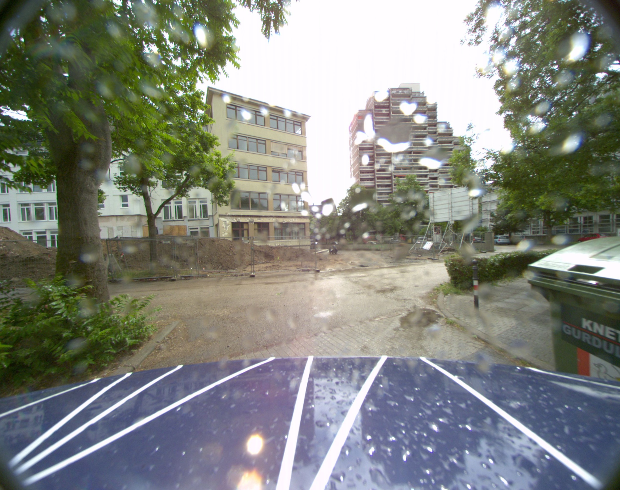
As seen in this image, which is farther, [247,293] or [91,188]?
[247,293]

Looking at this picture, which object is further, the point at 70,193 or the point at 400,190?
the point at 400,190

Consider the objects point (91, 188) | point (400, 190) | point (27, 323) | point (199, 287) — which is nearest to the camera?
point (27, 323)

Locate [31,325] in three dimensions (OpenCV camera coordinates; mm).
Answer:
(-3418, 945, 2659)

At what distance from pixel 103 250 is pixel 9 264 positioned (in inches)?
235

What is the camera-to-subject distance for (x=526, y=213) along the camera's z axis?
3561 centimetres

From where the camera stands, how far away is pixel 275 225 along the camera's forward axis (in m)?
33.5

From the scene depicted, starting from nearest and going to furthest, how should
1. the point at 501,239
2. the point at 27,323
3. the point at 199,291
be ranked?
the point at 27,323, the point at 199,291, the point at 501,239

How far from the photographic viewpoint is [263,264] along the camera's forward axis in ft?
55.7

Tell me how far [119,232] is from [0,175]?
1411 inches

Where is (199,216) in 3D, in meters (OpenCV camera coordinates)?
(-16.91, -4.67, 33.05)

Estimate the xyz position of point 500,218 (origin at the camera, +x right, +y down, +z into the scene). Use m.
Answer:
(35.35, -5.47, 40.57)

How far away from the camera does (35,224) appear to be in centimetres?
3228

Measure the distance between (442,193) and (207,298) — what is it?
26.6m

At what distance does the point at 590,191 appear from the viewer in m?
11.4

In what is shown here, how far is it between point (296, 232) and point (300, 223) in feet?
15.6

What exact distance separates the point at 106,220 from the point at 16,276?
24514mm

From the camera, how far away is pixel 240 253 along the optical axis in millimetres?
17109

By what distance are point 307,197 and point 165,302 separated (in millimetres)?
29129

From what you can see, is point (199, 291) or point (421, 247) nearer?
point (199, 291)

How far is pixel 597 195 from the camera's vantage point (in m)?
11.8

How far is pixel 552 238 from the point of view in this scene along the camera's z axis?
3172cm

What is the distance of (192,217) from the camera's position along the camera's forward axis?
40.0m
